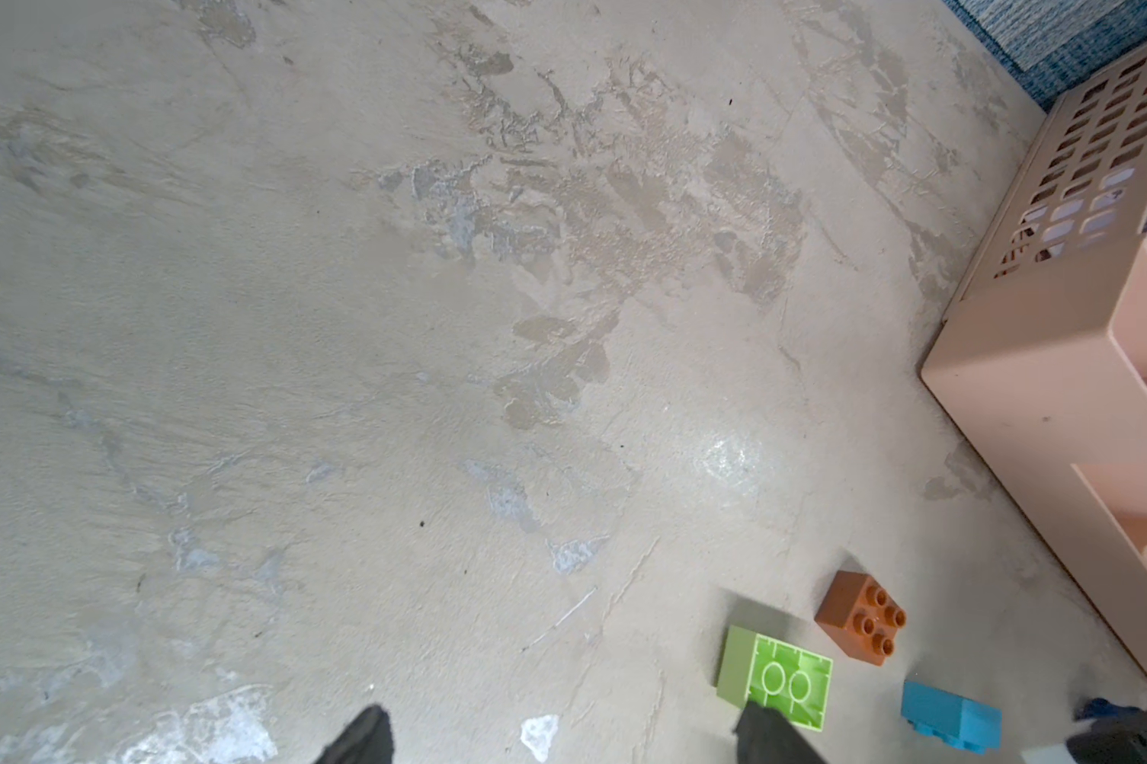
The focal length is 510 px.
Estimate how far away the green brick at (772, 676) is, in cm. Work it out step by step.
True span ≈ 5.2 cm
Edge pixels: (722, 661), (827, 694)
Span in pixels = sqrt((827 - 722)^2 + (694 - 661)^2) = 110 px
Distance from the camera = focal length * true span / span in pixels = 510 * 5.2 / 110 = 24.1 cm
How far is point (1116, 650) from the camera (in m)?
0.357
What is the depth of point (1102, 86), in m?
0.381
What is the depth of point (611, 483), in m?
0.232
